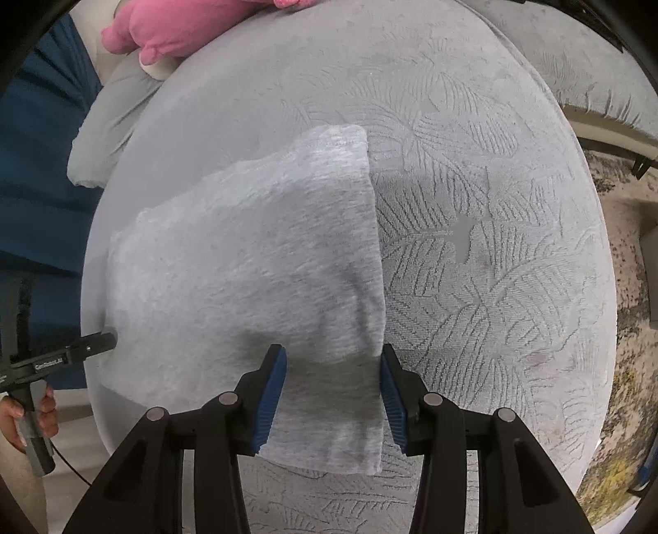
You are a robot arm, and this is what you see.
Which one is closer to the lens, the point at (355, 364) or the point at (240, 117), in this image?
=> Weighing the point at (355, 364) against the point at (240, 117) for camera distance, the nearer is the point at (355, 364).
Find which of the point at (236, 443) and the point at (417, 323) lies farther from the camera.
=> Comparing how far the point at (236, 443) and the point at (417, 323) are from the camera, the farther is the point at (417, 323).
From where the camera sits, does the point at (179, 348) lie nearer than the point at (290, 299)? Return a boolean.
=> False
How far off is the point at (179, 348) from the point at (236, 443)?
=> A straight line from the point at (236, 443) to the point at (179, 348) would be 144 mm long.
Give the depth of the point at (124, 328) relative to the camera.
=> The point at (124, 328) lies at roughly 209 mm from the camera.
